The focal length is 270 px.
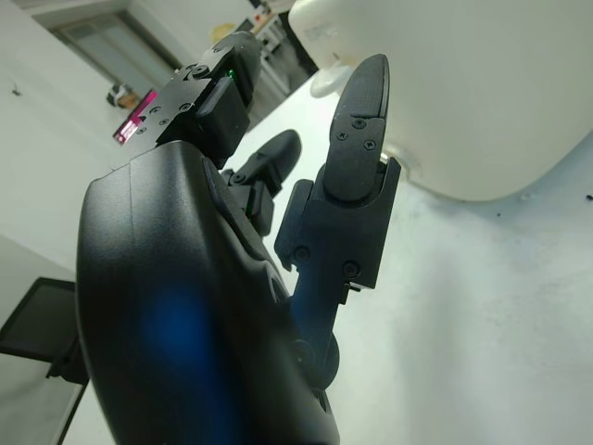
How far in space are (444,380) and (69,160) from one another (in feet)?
8.664

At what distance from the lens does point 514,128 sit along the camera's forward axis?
146mm

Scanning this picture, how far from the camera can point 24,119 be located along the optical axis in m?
1.910

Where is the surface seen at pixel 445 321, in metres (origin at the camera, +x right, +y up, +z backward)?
(0.092, -0.062, -0.161)

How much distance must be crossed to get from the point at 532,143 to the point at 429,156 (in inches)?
2.03

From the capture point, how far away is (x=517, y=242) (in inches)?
6.22

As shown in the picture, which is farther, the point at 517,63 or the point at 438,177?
the point at 438,177

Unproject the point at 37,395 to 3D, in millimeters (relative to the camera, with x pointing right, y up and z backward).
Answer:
(-1626, -1162, -1712)

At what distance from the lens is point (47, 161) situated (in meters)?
1.945

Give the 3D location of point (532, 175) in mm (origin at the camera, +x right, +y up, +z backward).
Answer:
(143, 23, -160)

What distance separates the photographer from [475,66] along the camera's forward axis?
130 mm

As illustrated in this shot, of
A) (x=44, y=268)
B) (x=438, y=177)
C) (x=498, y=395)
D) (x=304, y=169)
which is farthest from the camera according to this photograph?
(x=44, y=268)

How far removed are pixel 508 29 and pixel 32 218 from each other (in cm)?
242.0

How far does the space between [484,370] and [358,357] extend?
0.241ft

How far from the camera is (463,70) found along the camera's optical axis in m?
0.132

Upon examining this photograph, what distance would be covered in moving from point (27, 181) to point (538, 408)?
254.0 centimetres

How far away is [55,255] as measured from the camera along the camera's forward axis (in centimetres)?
180.0

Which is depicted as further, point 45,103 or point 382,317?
point 45,103

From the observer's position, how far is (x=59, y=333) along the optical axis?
1.189 m

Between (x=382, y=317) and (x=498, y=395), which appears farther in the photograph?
(x=382, y=317)

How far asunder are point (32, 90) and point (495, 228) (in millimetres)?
2907

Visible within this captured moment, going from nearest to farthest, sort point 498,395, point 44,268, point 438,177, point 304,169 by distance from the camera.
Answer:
point 498,395 → point 438,177 → point 304,169 → point 44,268

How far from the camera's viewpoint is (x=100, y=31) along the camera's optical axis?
2753mm
